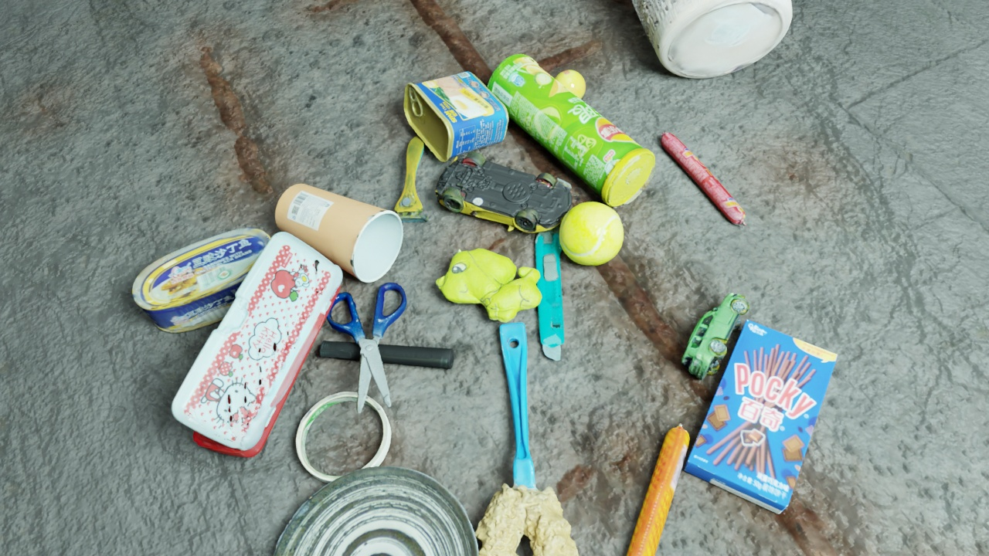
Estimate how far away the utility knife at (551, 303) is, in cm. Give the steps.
Edges: (547, 231), (551, 359)
Physical size across the view ≈ 13.0 cm
Size in pixels = √((551 − 547)² + (359 − 231)²) = 128 px
Focal length ≈ 710 px
Distance from the camera = focal length × physical size / size in pixels = 710 × 13.0 / 128 = 72.1 cm
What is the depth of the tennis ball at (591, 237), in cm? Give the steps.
Edges: (558, 233), (624, 233)
Physical size across the view ≈ 6.6 cm
Size in pixels = 624 − 558 = 66 px
Distance from the camera = focal length × physical size / size in pixels = 710 × 6.6 / 66 = 71.0 cm
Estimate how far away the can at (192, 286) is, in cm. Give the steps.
Edges: (131, 294), (269, 237)
Physical size across the view ≈ 15.5 cm
Size in pixels = √((269 − 131)² + (294 − 237)²) = 149 px
Distance from the camera = focal length × physical size / size in pixels = 710 × 15.5 / 149 = 73.9 cm
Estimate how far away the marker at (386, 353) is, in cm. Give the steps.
Edges: (318, 346), (454, 359)
Physical size across the view ≈ 13.3 cm
Size in pixels = √((454 − 318)² + (359 − 346)²) = 137 px
Distance from the camera = focal length × physical size / size in pixels = 710 × 13.3 / 137 = 68.9 cm
